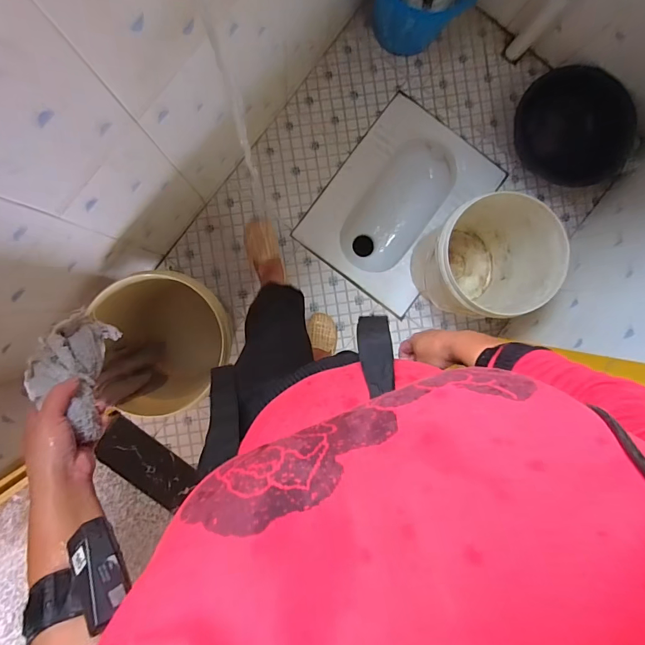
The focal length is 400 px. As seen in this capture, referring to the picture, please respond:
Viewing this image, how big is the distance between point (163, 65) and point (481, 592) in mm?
703

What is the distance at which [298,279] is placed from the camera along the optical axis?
3.836ft

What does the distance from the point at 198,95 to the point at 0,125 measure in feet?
1.240

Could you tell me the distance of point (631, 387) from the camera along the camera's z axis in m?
0.340

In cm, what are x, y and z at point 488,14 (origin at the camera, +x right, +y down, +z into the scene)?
(45.8, -85.7, 107.0)

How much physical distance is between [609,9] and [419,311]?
85.1 cm

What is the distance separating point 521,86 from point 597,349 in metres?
0.786

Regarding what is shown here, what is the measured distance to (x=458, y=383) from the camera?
0.758 feet

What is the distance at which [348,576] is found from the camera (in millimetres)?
165

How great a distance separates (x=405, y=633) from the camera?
0.144 metres

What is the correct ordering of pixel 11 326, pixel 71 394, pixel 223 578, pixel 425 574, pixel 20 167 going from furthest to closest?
pixel 11 326 > pixel 20 167 > pixel 71 394 > pixel 223 578 > pixel 425 574

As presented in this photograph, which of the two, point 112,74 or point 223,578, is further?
point 112,74

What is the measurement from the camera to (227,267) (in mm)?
1151

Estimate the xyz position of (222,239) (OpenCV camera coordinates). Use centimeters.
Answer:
(-29.9, -25.0, 114.7)

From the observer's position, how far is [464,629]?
0.142m

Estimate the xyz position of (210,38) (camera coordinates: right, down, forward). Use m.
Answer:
(-0.187, -0.474, 0.613)

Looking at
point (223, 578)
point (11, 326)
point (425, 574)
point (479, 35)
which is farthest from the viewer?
point (479, 35)

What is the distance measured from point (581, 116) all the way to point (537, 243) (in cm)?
46.9

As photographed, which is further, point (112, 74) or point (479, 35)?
point (479, 35)

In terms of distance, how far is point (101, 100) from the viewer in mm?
505

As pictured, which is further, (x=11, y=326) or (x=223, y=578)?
(x=11, y=326)

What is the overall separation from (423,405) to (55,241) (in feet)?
2.155

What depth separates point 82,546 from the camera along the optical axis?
0.308 meters
